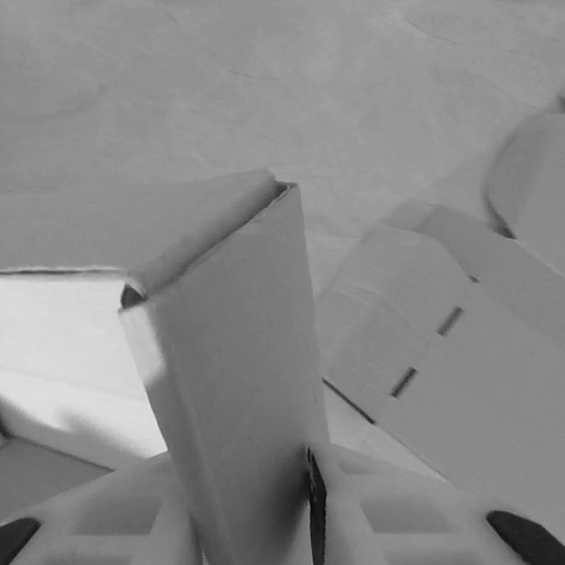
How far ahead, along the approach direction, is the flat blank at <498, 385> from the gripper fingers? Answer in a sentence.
The forward distance from the fingertips along the gripper's axis to the flat blank at <498, 385> is 14.8 cm.
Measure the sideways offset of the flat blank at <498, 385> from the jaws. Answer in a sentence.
The left/right displacement of the flat blank at <498, 385> relative to the tool tip is 13.8 cm to the right.
